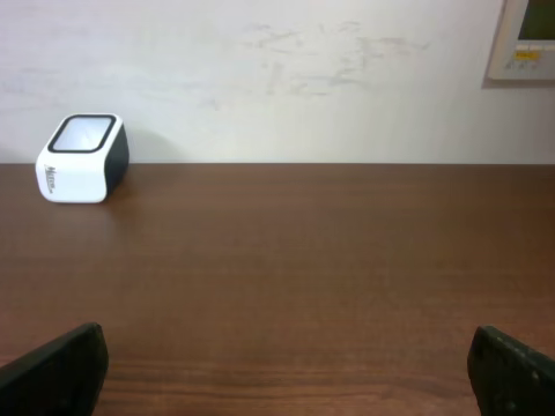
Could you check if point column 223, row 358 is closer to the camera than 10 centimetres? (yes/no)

no

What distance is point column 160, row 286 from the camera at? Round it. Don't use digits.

thirty-seven centimetres

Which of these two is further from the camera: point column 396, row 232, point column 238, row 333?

point column 396, row 232

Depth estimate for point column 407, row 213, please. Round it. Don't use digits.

forty-nine centimetres

